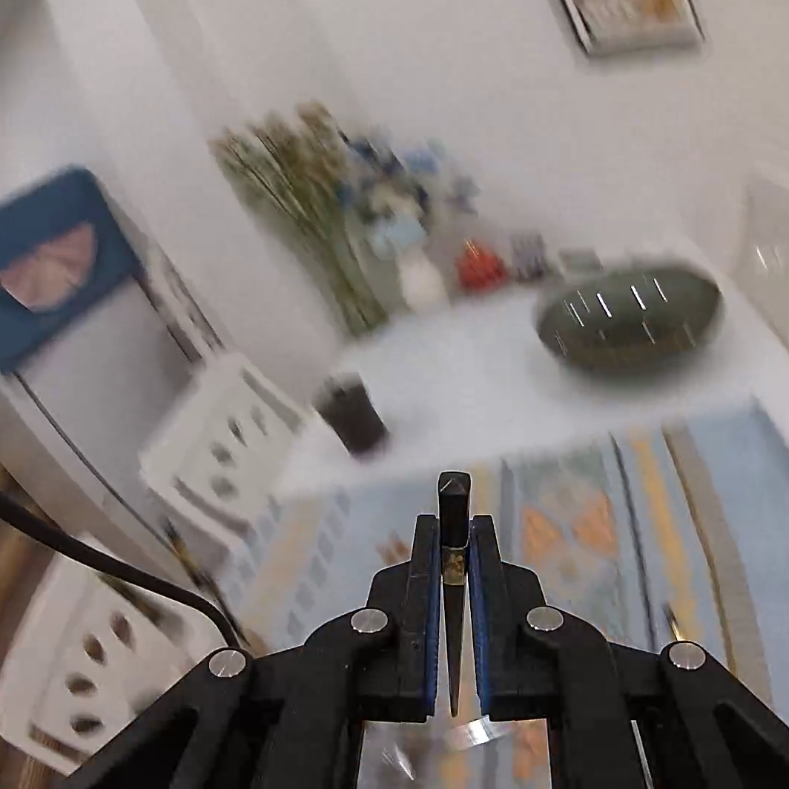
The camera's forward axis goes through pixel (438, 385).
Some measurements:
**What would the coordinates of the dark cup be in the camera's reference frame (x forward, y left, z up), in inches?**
(23.2, 5.1, 0.4)

